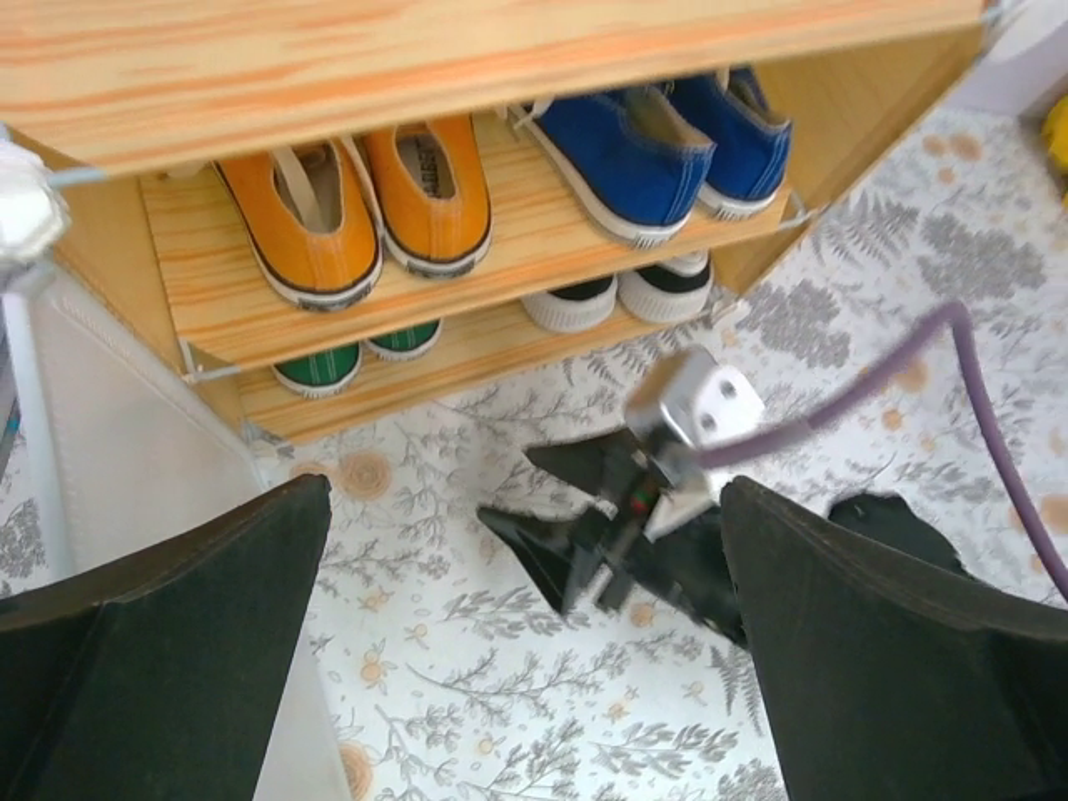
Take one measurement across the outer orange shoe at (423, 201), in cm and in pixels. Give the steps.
Actual span ≈ 5.7 cm
Opposite edges: (382, 211), (486, 187)
Apparent span = √((486 - 382)² + (211 - 187)²) = 107 px
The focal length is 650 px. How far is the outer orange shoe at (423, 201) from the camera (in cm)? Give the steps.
Distance from the camera = focal length × actual span / apparent span = 650 × 5.7 / 107 = 34.6 cm
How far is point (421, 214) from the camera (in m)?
0.326
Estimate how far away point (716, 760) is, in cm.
46.2
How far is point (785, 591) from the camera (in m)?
0.110
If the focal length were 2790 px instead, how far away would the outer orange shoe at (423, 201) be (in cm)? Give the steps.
Distance from the camera = focal length × actual span / apparent span = 2790 × 5.7 / 107 = 148.6 cm
